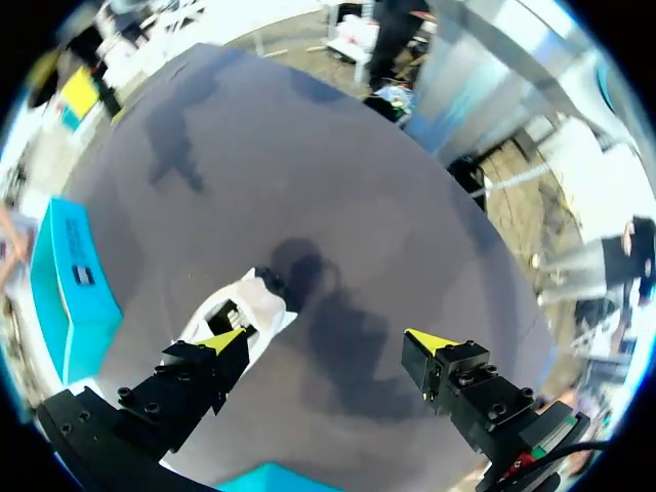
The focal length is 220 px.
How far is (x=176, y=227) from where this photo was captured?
1.009 feet

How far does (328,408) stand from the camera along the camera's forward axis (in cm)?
28.5

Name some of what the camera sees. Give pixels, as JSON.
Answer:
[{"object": "shoe", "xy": [241, 313]}]

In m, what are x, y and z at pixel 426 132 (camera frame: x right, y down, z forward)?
(0.342, -0.403, 0.603)

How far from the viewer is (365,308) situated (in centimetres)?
31.1

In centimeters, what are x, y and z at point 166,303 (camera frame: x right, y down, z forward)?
(-27.3, 9.1, 28.8)

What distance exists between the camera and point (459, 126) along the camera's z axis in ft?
1.558

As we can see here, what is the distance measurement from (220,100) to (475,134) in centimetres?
70.9

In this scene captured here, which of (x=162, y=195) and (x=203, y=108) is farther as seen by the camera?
(x=203, y=108)

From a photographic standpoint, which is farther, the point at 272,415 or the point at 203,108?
the point at 203,108

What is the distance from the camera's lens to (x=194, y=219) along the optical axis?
312 millimetres

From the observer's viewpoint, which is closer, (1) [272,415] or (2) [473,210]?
(1) [272,415]

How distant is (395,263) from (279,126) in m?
0.315

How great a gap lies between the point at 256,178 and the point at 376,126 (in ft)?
0.799

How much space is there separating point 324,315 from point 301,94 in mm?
421

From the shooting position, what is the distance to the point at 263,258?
311 millimetres

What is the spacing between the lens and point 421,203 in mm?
341

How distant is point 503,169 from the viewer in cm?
128.3
